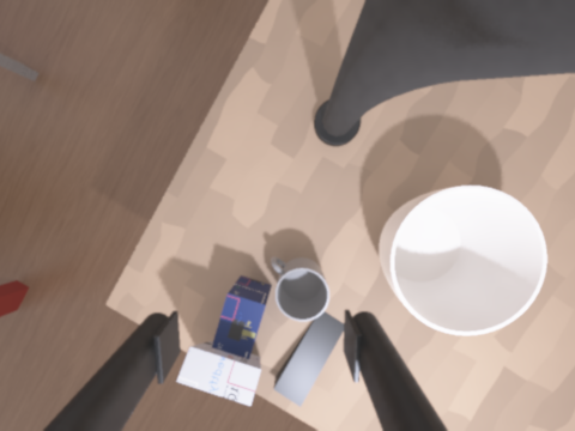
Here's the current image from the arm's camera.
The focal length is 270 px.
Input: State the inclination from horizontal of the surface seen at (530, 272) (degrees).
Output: 88°
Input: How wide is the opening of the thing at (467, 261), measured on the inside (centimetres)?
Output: 21.1 cm
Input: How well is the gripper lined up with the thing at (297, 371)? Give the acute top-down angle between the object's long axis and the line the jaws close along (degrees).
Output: 57°
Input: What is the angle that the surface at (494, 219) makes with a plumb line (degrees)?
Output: 10°
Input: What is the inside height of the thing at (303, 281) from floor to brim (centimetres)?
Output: 8.8 cm
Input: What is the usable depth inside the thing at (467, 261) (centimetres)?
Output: 14.9 cm
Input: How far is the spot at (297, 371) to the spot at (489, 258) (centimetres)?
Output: 41.9 cm
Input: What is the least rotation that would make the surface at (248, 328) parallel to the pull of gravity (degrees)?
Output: 90°
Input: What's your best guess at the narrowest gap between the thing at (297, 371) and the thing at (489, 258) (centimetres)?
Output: 13.6 cm
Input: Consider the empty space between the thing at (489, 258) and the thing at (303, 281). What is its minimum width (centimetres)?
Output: 9.7 cm
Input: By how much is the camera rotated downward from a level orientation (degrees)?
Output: 86°
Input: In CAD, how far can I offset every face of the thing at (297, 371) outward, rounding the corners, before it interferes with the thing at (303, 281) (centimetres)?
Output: 2.7 cm
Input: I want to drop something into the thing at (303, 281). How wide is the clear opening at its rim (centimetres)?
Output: 8.8 cm
